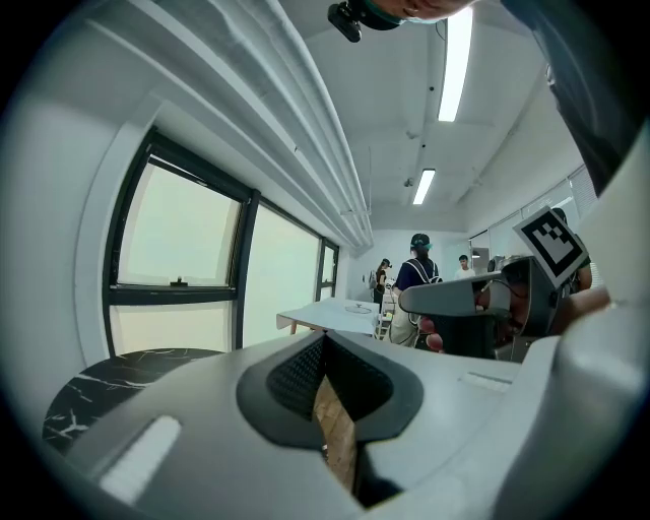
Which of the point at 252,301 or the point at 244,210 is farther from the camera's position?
the point at 252,301

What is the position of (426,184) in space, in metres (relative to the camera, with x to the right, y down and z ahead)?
(1.853, -1.298, 2.334)

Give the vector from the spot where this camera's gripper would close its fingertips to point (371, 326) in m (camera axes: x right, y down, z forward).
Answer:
(0.365, 0.509, 1.010)

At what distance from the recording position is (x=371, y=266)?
13.623 ft

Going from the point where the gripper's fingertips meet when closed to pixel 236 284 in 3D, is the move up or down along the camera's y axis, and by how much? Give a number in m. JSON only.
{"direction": "down", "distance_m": 0.183}

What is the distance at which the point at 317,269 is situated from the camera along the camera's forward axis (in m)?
2.72

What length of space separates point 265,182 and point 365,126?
6.185 feet

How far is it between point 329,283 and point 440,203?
12.862 ft

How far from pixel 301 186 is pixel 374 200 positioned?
131.47 inches

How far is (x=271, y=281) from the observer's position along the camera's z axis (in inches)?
64.02

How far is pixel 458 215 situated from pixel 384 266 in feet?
9.16

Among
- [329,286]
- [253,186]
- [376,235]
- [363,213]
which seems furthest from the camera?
[376,235]

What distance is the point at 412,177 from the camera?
2.85 m

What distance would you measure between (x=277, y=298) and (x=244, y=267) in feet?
2.29

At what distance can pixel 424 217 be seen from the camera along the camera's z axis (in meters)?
3.84

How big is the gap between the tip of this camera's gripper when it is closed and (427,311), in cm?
8.9

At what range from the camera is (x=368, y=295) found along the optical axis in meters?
4.00

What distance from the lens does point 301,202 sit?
1.49 meters

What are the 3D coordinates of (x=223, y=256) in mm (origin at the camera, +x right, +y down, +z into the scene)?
(-795, 7, 1092)

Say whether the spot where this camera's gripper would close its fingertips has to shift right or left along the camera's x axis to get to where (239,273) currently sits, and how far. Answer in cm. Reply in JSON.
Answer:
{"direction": "left", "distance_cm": 68.9}

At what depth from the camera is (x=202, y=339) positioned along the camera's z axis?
0.87 m

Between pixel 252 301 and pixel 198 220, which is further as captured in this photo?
pixel 252 301

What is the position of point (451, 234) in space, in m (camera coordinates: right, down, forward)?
(3.520, -0.595, 3.497)

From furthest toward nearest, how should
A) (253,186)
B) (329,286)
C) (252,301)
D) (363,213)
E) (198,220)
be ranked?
(329,286)
(363,213)
(252,301)
(253,186)
(198,220)

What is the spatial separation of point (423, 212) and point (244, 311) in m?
4.75

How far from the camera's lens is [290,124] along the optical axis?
29.34 inches
